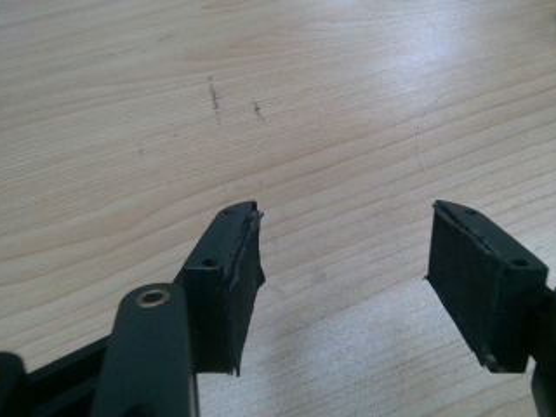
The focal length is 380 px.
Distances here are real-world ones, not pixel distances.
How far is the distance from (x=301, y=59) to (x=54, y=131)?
0.474 ft

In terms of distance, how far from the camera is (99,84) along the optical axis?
0.235 m

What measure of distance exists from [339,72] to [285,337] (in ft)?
0.490

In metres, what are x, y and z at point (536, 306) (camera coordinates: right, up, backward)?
(0.048, -0.018, -0.067)

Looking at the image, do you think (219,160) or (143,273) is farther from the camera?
(219,160)

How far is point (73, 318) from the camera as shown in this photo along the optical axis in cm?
15.3

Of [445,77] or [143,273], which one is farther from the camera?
[445,77]

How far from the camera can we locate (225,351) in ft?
0.251

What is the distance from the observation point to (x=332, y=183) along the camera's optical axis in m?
0.170

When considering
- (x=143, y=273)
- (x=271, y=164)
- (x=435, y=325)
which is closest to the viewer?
(x=435, y=325)

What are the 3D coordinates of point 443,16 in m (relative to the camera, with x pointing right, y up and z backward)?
(0.104, 0.121, -0.229)

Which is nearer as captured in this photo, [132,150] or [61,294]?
[61,294]

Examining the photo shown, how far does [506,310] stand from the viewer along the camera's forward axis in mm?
68

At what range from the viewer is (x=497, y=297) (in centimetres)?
6.8

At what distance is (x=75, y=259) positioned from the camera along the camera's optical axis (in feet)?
0.552

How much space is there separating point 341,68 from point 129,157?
12.5cm

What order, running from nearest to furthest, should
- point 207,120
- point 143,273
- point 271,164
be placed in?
point 143,273
point 271,164
point 207,120

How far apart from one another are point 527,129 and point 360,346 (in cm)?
13.2

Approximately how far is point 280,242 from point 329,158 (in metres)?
0.049

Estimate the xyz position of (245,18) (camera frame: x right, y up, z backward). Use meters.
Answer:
(-0.021, 0.128, -0.255)

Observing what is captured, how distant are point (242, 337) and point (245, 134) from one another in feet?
0.423

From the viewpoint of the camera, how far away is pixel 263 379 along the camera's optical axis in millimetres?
129

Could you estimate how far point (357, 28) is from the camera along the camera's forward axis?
0.233 meters
